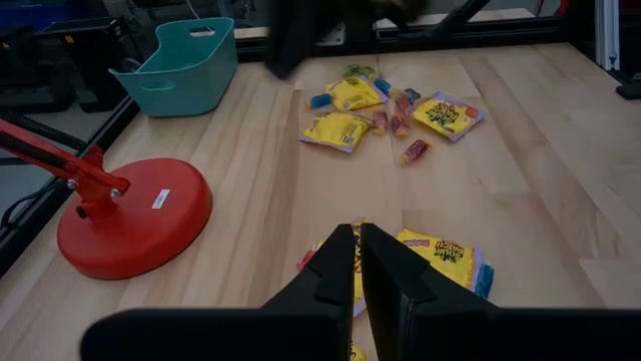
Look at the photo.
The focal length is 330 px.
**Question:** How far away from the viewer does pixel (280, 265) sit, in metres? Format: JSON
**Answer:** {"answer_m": 0.292}

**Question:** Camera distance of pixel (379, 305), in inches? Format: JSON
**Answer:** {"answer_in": 3.2}

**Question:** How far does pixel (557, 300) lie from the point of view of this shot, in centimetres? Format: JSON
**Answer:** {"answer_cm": 24.9}

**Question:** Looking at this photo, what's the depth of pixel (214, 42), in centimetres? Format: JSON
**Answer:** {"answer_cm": 58.7}

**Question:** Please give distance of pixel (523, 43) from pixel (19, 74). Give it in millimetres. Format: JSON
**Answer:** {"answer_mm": 2895}

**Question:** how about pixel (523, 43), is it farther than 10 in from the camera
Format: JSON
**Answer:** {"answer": true}

